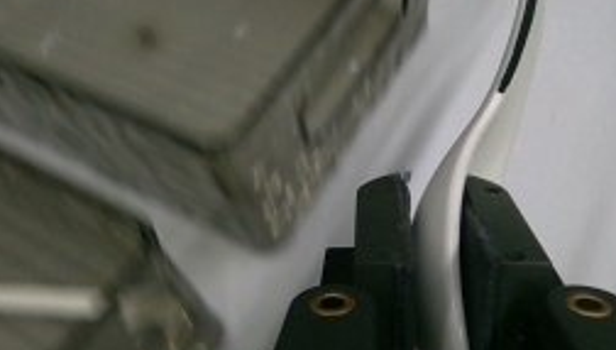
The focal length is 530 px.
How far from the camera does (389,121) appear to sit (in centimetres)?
24.1

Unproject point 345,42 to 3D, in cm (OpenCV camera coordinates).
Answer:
(1.4, -4.7, 19.1)

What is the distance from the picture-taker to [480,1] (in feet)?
0.90

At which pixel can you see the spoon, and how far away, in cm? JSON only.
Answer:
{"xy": [441, 241], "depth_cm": 9.2}

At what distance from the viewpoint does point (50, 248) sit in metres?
0.23

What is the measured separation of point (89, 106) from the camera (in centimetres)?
17.4

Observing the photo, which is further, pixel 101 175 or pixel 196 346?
pixel 101 175

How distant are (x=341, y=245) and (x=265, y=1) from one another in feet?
0.50

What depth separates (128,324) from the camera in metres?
0.14

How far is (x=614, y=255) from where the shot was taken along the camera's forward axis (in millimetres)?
192

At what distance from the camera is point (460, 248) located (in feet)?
0.30

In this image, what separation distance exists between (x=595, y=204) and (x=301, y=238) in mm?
122

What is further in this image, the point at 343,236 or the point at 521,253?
the point at 343,236

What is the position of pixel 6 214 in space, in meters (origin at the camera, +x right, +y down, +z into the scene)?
(-0.126, 0.017, 0.242)

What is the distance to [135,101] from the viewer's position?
271mm

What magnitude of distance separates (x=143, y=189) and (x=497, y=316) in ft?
0.60

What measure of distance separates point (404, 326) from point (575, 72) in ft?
0.70

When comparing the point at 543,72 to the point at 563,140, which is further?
the point at 543,72
